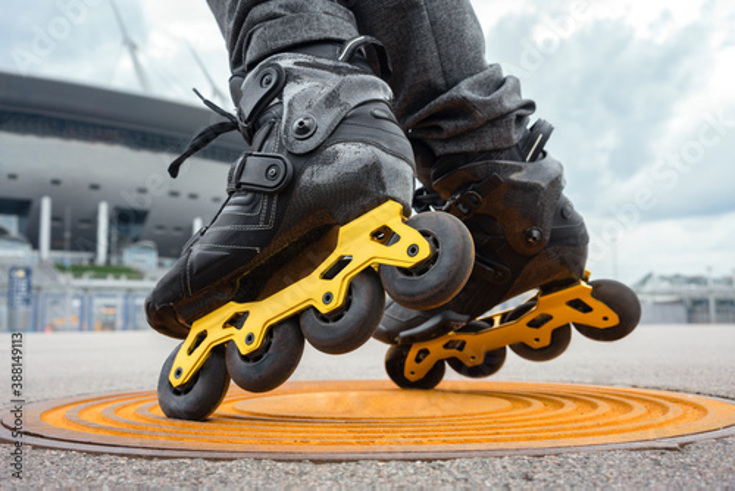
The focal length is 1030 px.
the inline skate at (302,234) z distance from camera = 88 cm
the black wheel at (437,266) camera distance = 80 cm
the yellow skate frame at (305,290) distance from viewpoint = 84 cm
